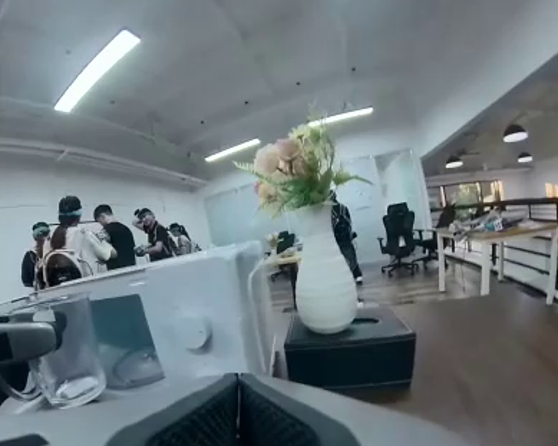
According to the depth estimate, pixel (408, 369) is 27 cm from the camera.
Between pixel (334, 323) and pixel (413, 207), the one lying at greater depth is pixel (413, 207).
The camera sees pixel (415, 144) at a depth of 461 cm.
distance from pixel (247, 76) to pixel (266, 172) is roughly 420 cm
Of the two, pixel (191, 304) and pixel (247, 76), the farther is pixel (247, 76).
